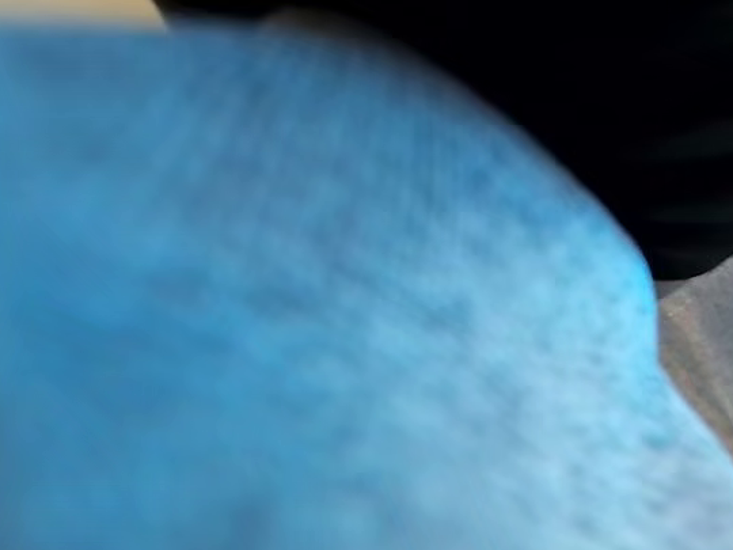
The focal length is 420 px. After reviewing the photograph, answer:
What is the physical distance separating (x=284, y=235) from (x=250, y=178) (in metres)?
0.02

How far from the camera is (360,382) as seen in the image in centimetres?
6.0

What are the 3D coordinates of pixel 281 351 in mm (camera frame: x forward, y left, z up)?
(62, 12, -11)

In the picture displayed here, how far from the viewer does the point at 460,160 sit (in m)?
0.07

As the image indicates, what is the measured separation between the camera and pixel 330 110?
7.4cm

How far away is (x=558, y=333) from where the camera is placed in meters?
0.07

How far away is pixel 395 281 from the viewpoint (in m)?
0.06

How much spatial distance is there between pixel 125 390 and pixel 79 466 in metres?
0.01

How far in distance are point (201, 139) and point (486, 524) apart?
0.08 metres

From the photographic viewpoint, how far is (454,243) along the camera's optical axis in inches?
2.65

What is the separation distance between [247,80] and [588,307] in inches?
2.64

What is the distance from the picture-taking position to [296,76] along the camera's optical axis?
0.245 feet

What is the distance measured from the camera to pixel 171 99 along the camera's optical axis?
70mm

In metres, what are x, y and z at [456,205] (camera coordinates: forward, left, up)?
(0.071, -0.015, 0.011)

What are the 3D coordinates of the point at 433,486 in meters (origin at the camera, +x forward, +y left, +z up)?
(0.050, -0.008, -0.026)

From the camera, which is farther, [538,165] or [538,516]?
[538,165]

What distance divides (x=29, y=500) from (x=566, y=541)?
0.07 metres

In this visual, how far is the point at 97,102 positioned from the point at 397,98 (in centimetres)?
4.6

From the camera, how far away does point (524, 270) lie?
6.9 centimetres

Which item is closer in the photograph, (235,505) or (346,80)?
(235,505)
